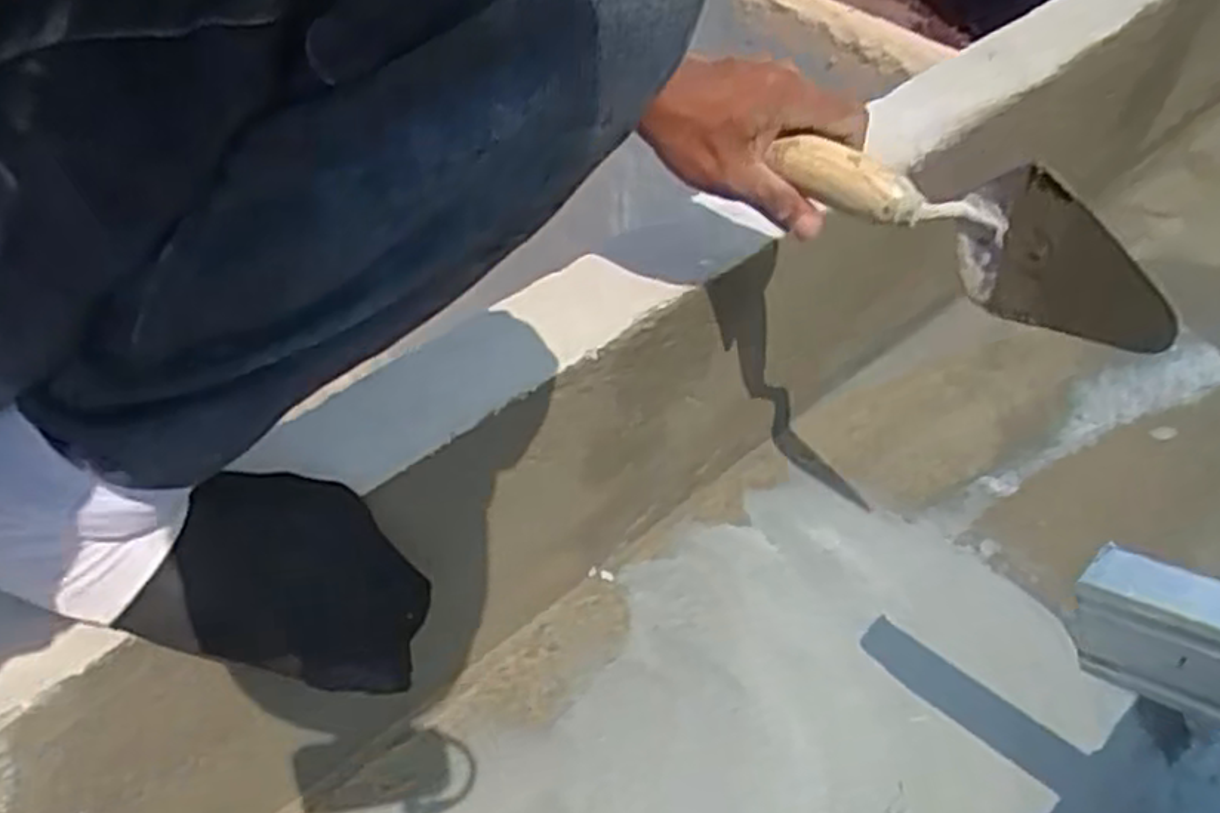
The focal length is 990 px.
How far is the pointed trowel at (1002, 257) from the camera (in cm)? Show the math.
Opposite edges: (812, 135), (1158, 354)
Actual span ≈ 23.3 cm
Span in pixels = √((1158 - 812)² + (354 - 135)²) = 409 px
Depth = focal length · actual span / span in pixels = 990 · 23.3 / 409 = 56.4 cm
